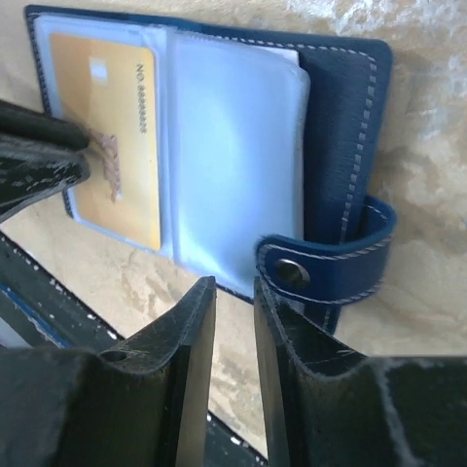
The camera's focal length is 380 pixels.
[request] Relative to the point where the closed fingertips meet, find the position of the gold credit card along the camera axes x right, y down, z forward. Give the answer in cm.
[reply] [-5.0, -8.1, -0.2]
